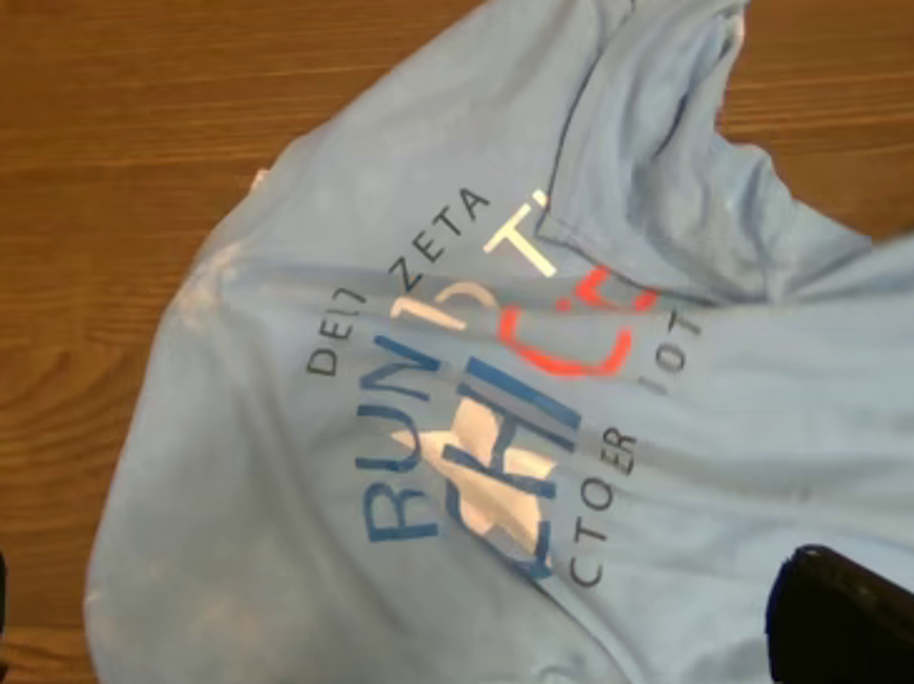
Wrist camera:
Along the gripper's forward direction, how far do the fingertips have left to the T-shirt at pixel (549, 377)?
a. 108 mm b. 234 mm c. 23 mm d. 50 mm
b
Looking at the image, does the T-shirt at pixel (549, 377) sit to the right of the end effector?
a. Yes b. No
a
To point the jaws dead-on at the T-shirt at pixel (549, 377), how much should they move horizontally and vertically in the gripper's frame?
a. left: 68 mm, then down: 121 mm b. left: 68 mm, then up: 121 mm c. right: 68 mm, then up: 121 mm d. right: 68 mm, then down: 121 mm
d
